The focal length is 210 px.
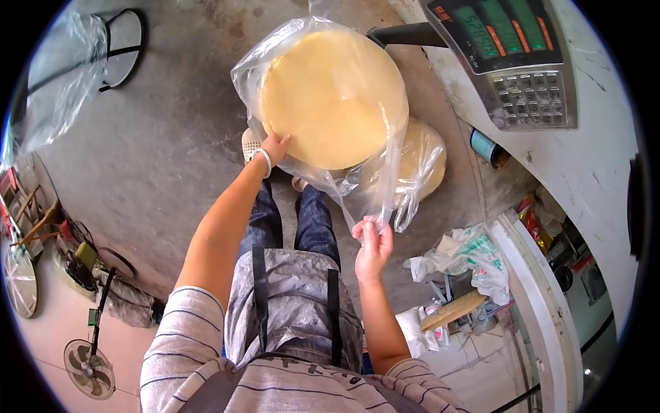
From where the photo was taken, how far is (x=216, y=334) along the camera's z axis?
0.640 feet

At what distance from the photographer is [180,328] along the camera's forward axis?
161 mm

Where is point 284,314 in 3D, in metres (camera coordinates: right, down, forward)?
(-0.086, 0.245, 0.440)

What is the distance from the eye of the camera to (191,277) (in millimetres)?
221

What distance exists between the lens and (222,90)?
61.4cm

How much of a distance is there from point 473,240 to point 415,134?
1101 mm

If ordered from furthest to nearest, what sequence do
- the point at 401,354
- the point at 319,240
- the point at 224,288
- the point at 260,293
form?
1. the point at 319,240
2. the point at 260,293
3. the point at 401,354
4. the point at 224,288

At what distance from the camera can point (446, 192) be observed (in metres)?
1.074

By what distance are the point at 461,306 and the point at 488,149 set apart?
1442 mm

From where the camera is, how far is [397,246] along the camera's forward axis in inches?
55.07

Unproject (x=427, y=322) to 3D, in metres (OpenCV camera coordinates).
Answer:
(0.975, 1.058, 1.585)

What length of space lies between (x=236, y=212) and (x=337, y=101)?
1.229ft

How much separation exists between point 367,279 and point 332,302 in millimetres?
179

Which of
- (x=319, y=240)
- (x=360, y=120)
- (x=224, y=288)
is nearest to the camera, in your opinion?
(x=224, y=288)

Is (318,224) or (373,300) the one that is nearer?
(373,300)

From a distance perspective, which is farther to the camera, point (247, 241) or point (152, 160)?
point (152, 160)

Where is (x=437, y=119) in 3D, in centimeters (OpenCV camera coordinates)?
(50.3, -38.7, 76.8)

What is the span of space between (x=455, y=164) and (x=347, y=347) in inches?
38.80

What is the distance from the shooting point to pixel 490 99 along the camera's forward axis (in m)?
0.184

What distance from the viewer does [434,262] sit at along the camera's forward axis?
1440 millimetres

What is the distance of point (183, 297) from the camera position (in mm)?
195

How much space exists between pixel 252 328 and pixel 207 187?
68.8 centimetres

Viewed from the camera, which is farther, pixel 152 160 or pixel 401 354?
pixel 152 160
